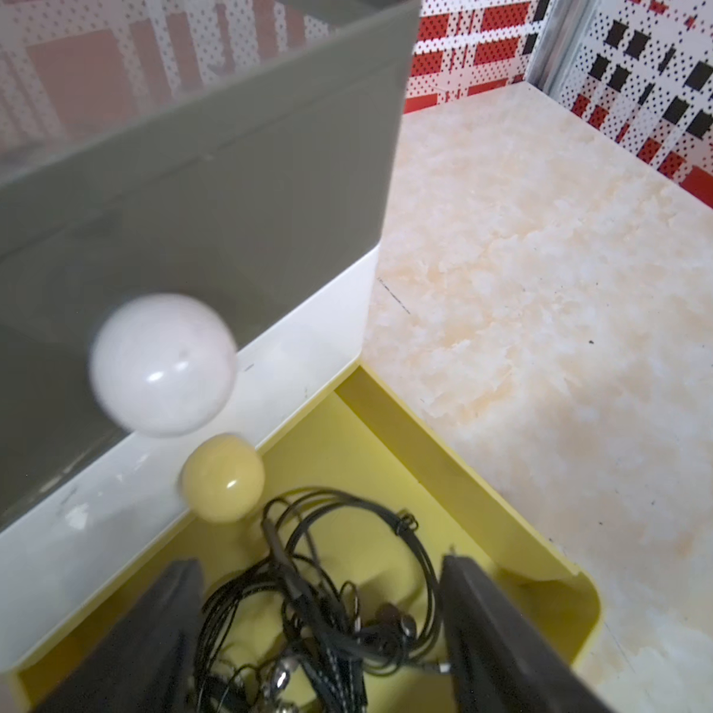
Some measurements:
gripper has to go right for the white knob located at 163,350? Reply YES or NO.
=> NO
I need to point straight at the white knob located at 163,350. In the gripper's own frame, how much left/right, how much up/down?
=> Go 29 mm left and 54 mm up.
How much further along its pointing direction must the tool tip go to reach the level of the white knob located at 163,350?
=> I'd say 5 mm.
